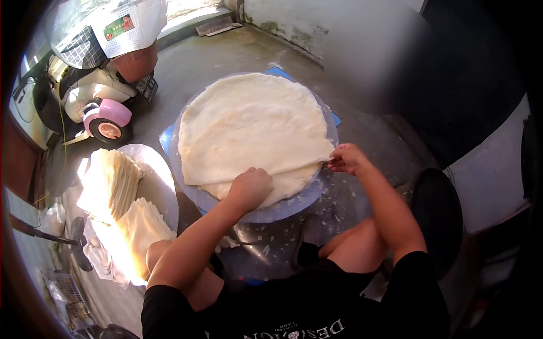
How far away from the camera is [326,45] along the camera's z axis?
1188mm

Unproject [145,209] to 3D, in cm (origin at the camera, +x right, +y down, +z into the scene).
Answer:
(-37.8, 14.9, 41.3)

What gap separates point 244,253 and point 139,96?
3.779ft

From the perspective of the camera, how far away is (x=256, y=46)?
1.410 metres

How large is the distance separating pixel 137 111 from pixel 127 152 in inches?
18.57

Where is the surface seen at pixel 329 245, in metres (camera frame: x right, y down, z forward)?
(0.192, 0.276, 0.491)

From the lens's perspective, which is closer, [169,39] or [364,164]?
[364,164]

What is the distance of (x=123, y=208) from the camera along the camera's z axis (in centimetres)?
42.8

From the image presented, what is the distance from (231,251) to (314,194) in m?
0.455

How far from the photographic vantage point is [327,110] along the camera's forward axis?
2.156 feet

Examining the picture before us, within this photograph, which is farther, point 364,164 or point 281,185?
point 281,185

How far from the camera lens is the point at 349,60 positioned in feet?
3.742

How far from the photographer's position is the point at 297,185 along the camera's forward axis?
496mm

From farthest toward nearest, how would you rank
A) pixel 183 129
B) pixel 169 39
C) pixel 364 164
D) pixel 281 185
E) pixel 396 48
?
pixel 169 39, pixel 396 48, pixel 183 129, pixel 281 185, pixel 364 164

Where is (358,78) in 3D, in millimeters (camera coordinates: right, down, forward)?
(706, -655, 1157)

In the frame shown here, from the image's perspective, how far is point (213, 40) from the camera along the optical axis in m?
1.474

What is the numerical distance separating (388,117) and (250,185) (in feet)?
4.067

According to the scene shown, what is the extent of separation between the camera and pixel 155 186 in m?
0.538

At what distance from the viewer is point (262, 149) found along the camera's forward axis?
1.776 feet

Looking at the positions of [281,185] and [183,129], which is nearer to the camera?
[281,185]

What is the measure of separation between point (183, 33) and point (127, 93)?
1.209 m

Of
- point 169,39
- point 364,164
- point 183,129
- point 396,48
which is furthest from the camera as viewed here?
point 169,39

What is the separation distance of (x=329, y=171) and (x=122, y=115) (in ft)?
3.613
